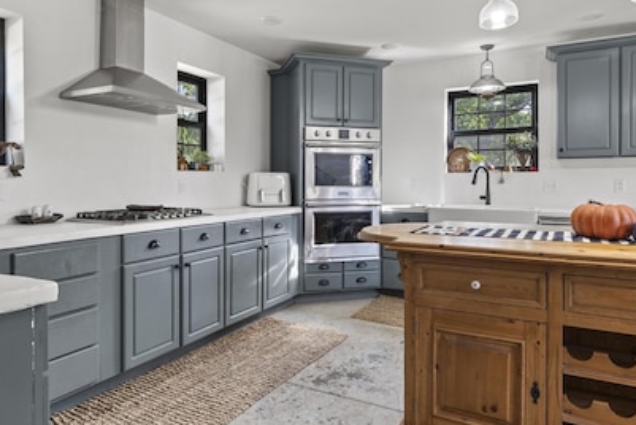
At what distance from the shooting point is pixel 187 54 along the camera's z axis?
3.80 m

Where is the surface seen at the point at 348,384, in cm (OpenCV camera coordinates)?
(17, 96, 277)

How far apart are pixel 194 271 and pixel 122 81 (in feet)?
4.20

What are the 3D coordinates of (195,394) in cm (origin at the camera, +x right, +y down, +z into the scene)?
(-66, 97, 267)

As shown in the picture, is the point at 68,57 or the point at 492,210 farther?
the point at 492,210

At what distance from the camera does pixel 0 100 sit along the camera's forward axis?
2.66 metres

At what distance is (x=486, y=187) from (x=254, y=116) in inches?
95.7

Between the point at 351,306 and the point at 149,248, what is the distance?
7.06ft

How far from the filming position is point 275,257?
4003 mm

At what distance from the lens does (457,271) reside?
6.38 feet

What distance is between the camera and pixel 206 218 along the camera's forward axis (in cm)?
319

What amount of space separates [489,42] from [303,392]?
3441 mm

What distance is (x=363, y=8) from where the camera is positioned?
11.1 feet

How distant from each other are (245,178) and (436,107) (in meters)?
2.16

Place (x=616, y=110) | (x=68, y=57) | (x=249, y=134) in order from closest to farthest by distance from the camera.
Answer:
(x=68, y=57), (x=616, y=110), (x=249, y=134)

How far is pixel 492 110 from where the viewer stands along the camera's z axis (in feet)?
15.5

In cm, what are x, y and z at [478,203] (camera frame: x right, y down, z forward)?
(161, -10, 472)

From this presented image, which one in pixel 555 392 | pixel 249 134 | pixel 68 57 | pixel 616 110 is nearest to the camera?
pixel 555 392

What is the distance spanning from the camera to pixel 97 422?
2374 millimetres

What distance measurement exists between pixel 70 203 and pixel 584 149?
401cm

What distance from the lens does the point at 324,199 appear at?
4.44 metres

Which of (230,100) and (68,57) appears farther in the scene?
(230,100)
